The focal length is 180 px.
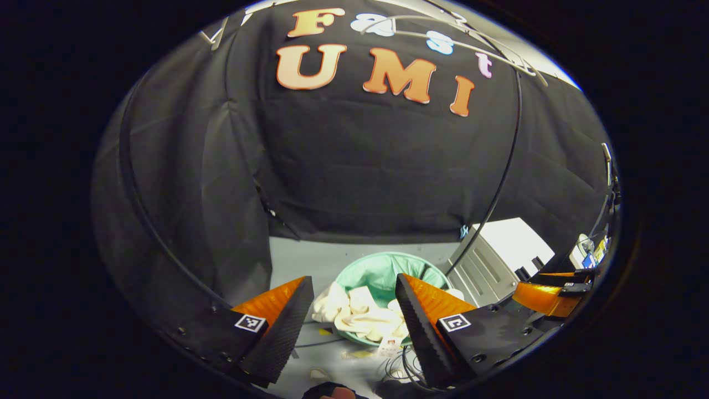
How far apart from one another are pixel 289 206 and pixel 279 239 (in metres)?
0.375

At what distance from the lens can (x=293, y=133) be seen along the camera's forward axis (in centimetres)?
75.2

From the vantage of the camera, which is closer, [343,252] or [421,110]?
[421,110]

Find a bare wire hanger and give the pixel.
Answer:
(460,39)

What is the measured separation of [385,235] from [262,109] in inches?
48.32

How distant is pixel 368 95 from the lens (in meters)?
0.649

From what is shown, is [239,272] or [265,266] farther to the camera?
[265,266]

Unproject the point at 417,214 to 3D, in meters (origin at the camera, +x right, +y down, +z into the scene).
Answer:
(0.436, 0.094, 1.160)

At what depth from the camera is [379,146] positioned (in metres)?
0.829

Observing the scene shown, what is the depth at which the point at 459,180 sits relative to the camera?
3.165 feet

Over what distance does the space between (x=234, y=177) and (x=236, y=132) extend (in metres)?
0.240

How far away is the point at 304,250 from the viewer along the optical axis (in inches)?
46.87

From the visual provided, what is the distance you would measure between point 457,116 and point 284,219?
4.168 feet

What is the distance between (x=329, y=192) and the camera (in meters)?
1.004

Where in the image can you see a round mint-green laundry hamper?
(382, 271)

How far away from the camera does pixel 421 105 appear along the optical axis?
69.4 cm

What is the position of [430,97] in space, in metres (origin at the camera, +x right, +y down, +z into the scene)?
(0.372, -0.586, 0.669)

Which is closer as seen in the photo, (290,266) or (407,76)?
(407,76)

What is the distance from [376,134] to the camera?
786 mm
